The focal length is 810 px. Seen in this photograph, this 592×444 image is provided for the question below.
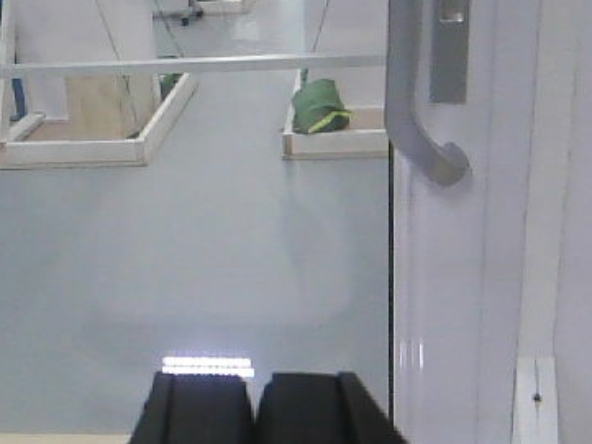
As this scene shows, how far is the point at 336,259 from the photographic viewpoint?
0.73 m

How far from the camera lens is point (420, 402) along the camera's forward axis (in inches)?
29.90

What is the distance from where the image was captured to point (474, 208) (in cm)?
68.0

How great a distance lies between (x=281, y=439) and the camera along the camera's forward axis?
0.10 metres

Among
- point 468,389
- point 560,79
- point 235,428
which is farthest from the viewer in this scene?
point 468,389

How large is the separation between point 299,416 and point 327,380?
0.043ft

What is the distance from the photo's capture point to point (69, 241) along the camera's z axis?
0.74 meters

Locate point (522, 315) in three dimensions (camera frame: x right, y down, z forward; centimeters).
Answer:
(19.6, 8.1, 72.1)

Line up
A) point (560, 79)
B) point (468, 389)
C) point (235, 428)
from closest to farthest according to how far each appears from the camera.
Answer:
1. point (235, 428)
2. point (560, 79)
3. point (468, 389)

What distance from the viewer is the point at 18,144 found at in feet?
2.29

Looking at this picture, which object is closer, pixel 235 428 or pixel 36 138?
pixel 235 428

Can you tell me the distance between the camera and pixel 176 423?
0.10 metres

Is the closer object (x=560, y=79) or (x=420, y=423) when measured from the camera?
(x=560, y=79)

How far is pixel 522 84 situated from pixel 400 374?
28.1 centimetres

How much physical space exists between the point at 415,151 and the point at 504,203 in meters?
0.10

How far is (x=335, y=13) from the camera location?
25.18 inches

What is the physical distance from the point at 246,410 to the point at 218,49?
577 millimetres

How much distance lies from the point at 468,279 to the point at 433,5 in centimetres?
23.6

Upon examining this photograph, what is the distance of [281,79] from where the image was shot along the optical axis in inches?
26.04

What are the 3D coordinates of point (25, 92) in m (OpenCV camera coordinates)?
(-0.228, -0.110, 0.677)

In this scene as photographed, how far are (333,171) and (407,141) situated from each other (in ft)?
0.32

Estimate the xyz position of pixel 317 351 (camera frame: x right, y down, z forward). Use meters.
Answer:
(0.020, 0.123, 0.774)

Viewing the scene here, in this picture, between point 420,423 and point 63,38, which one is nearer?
point 63,38
